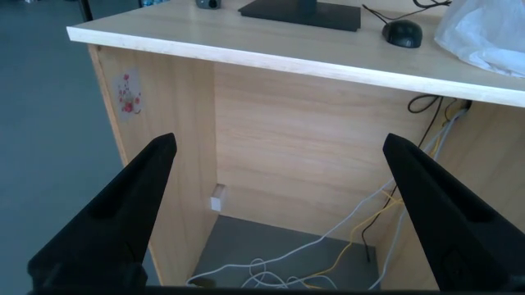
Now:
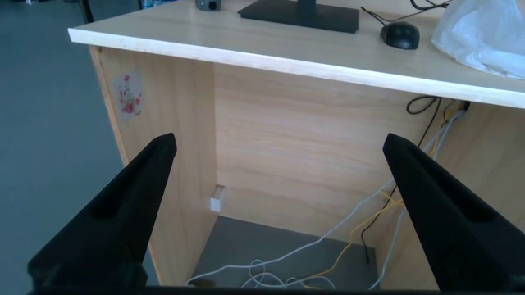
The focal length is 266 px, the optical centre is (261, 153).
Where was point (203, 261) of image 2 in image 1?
[204, 260]
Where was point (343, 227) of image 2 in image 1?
[344, 226]
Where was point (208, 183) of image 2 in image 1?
[209, 183]
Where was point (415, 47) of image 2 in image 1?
[418, 46]
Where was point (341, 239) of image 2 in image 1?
[342, 238]
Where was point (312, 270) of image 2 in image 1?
[312, 269]
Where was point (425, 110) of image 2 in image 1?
[426, 109]
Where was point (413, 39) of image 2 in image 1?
[416, 38]
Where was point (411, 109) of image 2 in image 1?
[412, 108]
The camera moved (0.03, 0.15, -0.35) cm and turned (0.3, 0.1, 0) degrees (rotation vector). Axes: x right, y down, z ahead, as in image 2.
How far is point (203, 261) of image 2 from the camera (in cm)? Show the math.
Match in image 1: (204, 260)
Lens distortion: small
With the camera's turn undone = (204, 260) rotated by (-0.3, -0.1, 0) degrees = (203, 262)
Disparity in y = 262 - 261 = 1 px, too small to triangulate
Estimated depth ≈ 118.6 cm
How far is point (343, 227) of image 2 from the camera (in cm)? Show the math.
Match in image 1: (344, 226)
Lens distortion: small
With the camera's turn undone = (344, 226) rotated by (-0.3, -0.1, 0) degrees = (344, 227)
Disparity in x = 344 - 343 = 1 px, too small to triangulate
Estimated depth ≈ 123.3 cm
